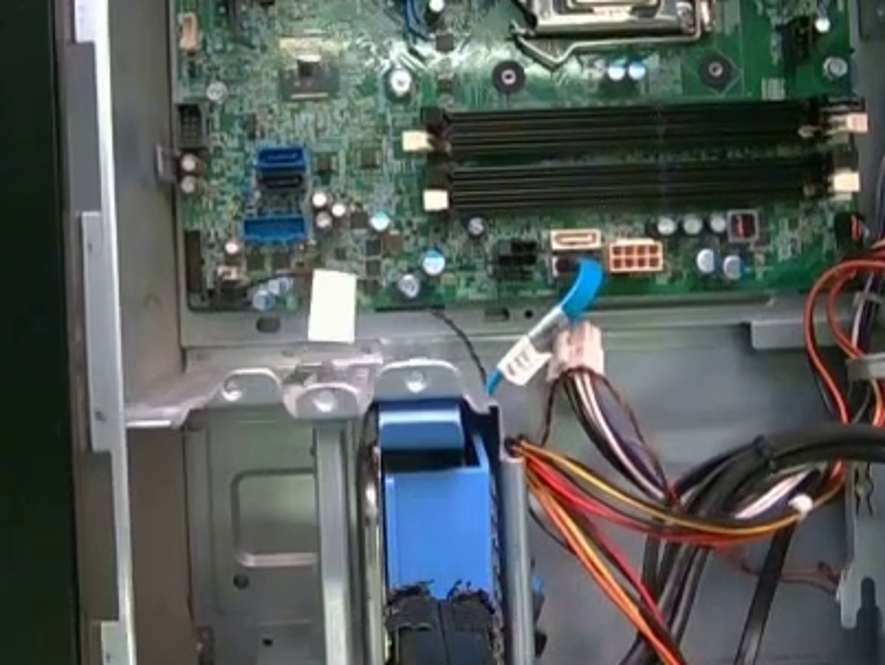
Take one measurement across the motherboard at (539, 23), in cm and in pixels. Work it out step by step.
True size ≈ 24.4 cm
Edge pixels: (173, 32), (851, 17)
Apparent size = sqrt((851 - 173)^2 + (32 - 17)^2) = 678 px
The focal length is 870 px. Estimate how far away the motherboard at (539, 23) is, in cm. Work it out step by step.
Distance = focal length * true size / apparent size = 870 * 24.4 / 678 = 31.3 cm
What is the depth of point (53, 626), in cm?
15.5
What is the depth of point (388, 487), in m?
0.171
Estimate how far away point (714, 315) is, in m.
0.319
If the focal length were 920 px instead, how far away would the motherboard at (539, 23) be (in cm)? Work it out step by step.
Distance = focal length * true size / apparent size = 920 * 24.4 / 678 = 33.1 cm
